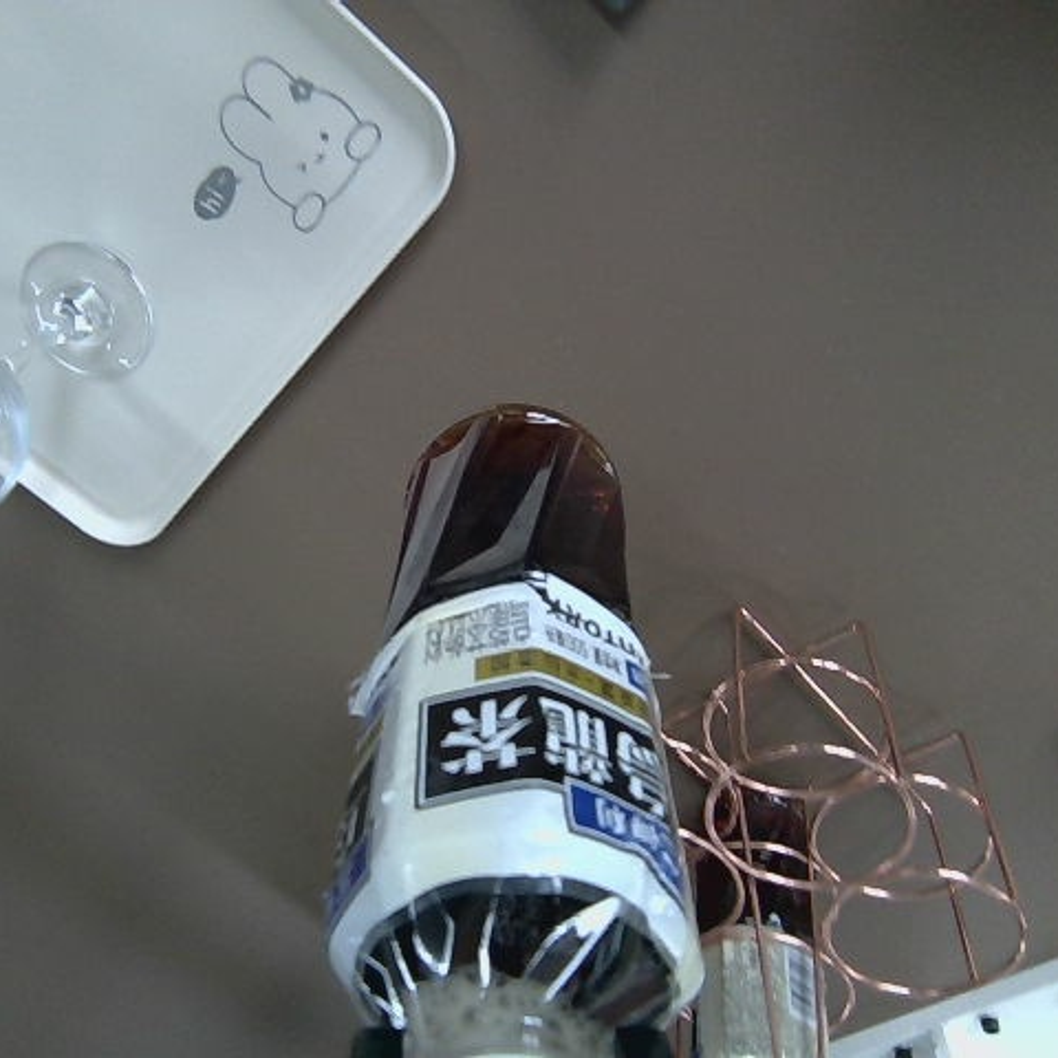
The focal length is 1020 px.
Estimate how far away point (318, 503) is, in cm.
54.9
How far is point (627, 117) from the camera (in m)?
0.423
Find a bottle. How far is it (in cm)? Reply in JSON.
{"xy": [510, 904], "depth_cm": 15.3}
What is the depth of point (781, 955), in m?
0.487
